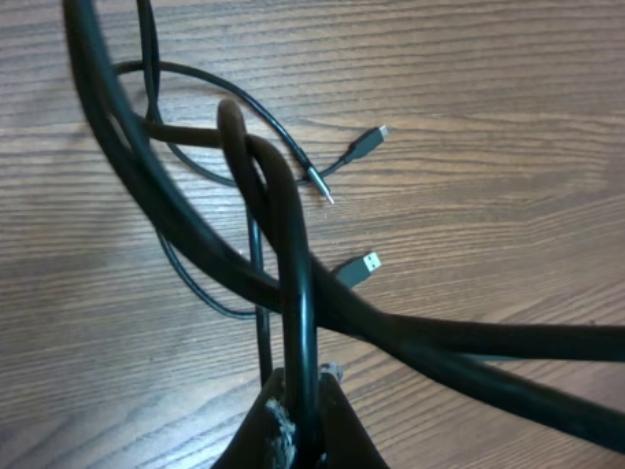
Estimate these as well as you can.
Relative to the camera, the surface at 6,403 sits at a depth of 24.1 cm.
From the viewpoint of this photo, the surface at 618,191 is 43.4 cm away.
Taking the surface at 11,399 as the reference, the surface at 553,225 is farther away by 15.8 cm.
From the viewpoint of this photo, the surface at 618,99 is 43.1 cm away.
